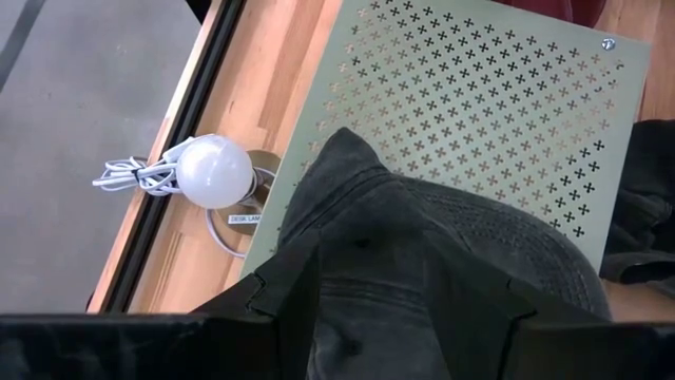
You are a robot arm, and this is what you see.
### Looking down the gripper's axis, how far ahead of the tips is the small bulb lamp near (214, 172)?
0.151m in the pointing direction.

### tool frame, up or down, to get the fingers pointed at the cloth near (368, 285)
Move the gripper down.

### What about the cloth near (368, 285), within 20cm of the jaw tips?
yes

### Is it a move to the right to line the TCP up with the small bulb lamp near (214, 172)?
no

